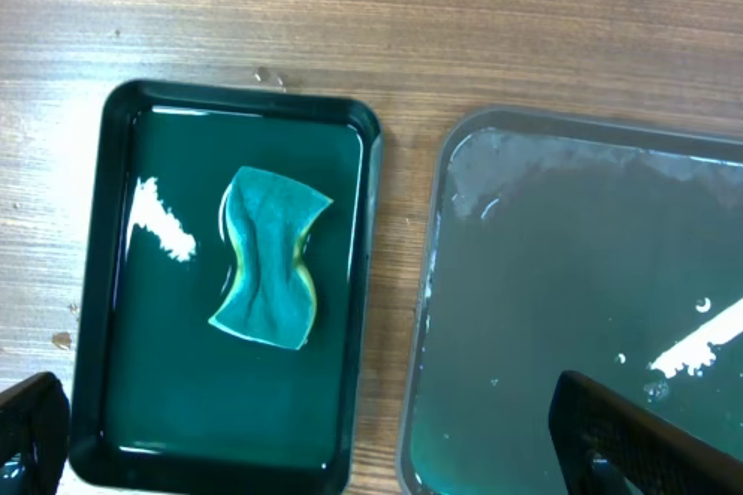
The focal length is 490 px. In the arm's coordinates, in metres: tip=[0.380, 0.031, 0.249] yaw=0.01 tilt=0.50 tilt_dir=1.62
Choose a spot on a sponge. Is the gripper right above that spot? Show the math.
Sponge: pixel (265, 314)
Going straight down, the gripper lands at: (315, 293)
Error right in the image: about -0.034 m
Error up in the image: about -0.015 m
Image right, in the arm's axes = (cos(yaw), sin(yaw)) = (cos(0.01), sin(0.01)) = (1.000, 0.010)
Image up, in the arm's axes = (-sin(yaw), cos(yaw)) = (-0.010, 1.000)
Move = error right * image right + error up * image up = -0.034 * (1.000, 0.010) + (-0.015) * (-0.010, 1.000) = (-0.034, -0.015) m
Goal = tip + move = (0.380, 0.031) + (-0.034, -0.015) = (0.346, 0.016) m
Length of the move = sqrt((-0.034)^2 + (-0.015)^2) = 0.037 m
Lined up (within 0.02 m)? 0.037 >= 0.02, so no
